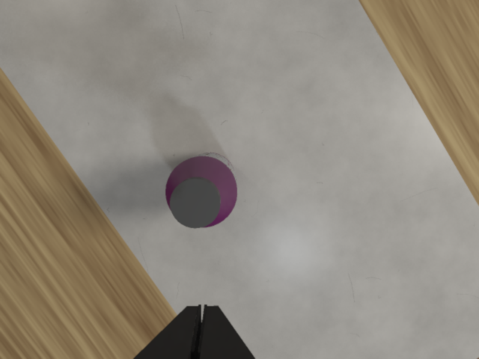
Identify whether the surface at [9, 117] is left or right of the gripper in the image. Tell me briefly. Measured against the claw, the surface at [9, 117] lies left.
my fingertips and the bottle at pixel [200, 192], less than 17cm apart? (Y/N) Y.
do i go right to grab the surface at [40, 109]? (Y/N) N.
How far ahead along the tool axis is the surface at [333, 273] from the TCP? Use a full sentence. Moving straight along its axis, the tool tip reaches the level of the surface at [333, 273] after 23.3cm.
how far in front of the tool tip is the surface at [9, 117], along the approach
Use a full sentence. Looking down the gripper's axis, the fingertips are behind the surface at [9, 117] by 24.5cm.
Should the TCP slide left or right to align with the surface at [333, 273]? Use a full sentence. To bring the tool in line with the surface at [333, 273], nudge it right.
